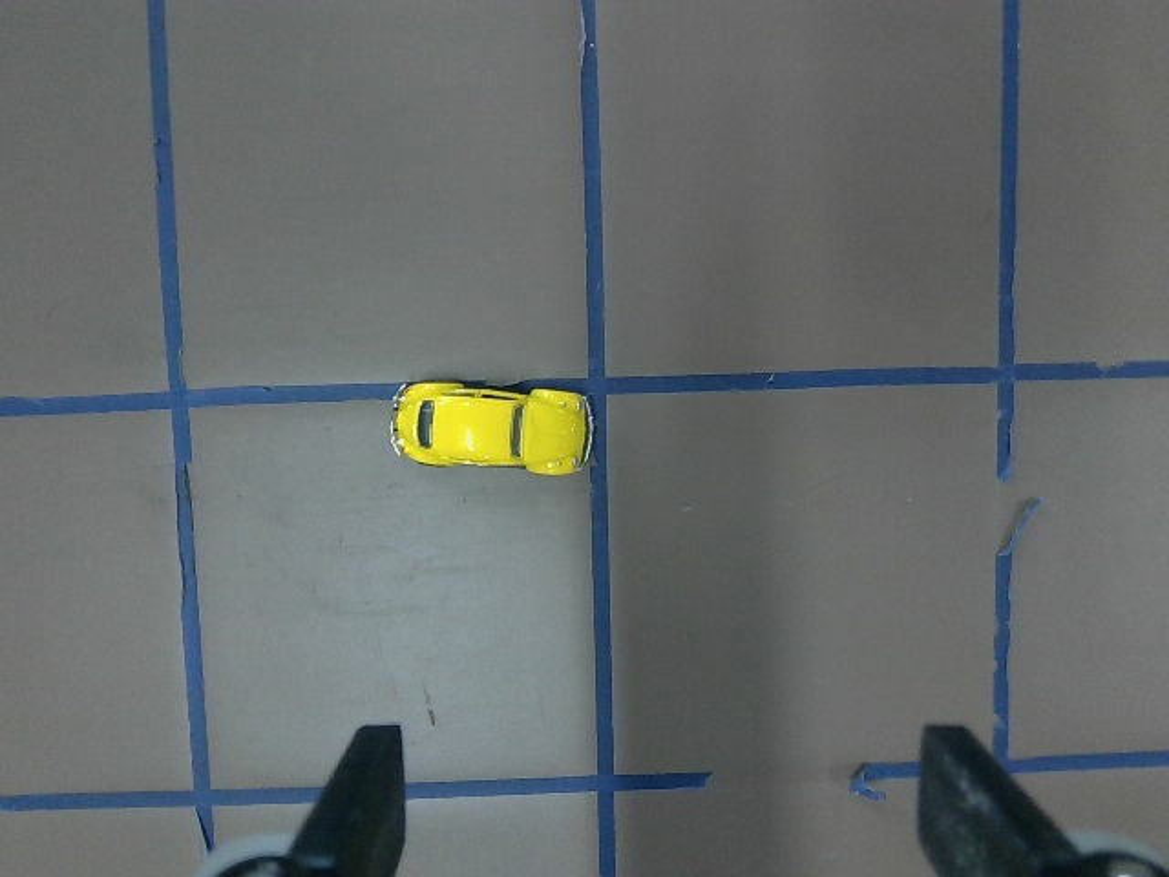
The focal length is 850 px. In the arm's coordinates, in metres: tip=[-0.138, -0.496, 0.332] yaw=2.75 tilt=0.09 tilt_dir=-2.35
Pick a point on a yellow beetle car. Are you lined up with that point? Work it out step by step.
Yellow beetle car: at (444, 424)
Going straight down, the gripper lands at: (596, 522)
Error right in the image ≈ -0.082 m
Error up in the image ≈ 0.060 m
Image right, in the arm's axes = (cos(yaw), sin(yaw)) = (cos(2.75), sin(2.75)) = (-0.924, 0.382)
Image up, in the arm's axes = (-sin(yaw), cos(yaw)) = (-0.382, -0.924)
Move = error right · image right + error up · image up = -0.082 · (-0.924, 0.382) + 0.060 · (-0.382, -0.924) = (0.053, -0.087) m
New position = tip + move = (-0.138, -0.496) + (0.053, -0.087) = (-0.085, -0.583) m
Length of the move = √(0.053² + (-0.087)²) = 0.102 m
Lined up (within 0.02 m)? 0.102 ≥ 0.02, so no
